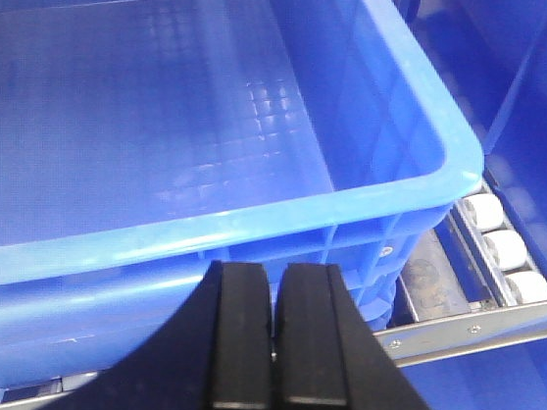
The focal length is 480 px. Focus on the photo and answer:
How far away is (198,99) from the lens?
0.451 meters

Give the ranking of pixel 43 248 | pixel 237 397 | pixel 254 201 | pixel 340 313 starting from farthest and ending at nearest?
pixel 254 201 → pixel 43 248 → pixel 340 313 → pixel 237 397

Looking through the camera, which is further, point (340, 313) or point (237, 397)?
point (340, 313)

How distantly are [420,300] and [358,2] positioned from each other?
19.1 cm

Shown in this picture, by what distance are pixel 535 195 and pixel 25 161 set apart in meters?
0.397

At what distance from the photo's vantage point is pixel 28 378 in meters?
0.283

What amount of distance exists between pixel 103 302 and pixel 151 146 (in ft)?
0.820

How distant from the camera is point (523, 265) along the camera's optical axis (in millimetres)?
373

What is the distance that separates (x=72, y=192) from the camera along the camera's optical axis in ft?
1.259

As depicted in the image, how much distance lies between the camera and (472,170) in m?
0.193

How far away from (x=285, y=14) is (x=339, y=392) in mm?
446

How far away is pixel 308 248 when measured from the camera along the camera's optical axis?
206mm

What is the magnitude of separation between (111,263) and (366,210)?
0.095m

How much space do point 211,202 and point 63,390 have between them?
0.163 meters

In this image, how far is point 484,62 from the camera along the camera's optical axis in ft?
1.228

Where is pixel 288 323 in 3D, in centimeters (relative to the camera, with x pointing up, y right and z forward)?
(-2.3, 0.3, 9.4)

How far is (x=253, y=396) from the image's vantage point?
0.257 feet

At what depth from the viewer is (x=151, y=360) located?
3.14 inches

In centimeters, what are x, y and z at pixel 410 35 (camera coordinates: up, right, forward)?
(8.6, 7.0, 24.8)

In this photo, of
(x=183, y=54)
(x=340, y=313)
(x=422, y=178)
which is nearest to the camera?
(x=340, y=313)

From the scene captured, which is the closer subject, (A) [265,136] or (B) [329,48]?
(B) [329,48]

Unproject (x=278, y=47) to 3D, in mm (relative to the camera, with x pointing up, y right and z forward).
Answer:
(162, 5, 495)
